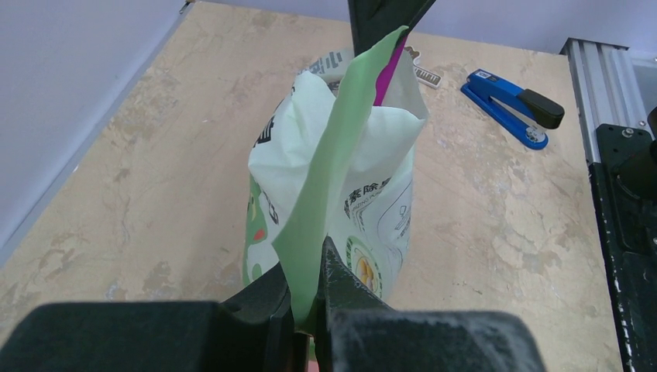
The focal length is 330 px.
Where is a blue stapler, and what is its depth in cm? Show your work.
Pixel: (493, 92)
Edge pixels: (467, 78), (548, 129)
Apparent size = sqrt((548 - 467)^2 + (129 - 78)^2) = 96 px
Real size ≈ 14.1 cm
Depth = focal length * real size / apparent size = 330 * 14.1 / 96 = 48.5 cm
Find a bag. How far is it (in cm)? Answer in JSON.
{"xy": [283, 149], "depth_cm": 18.0}
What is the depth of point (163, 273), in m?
0.388
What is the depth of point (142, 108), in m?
0.514
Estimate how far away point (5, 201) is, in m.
0.412
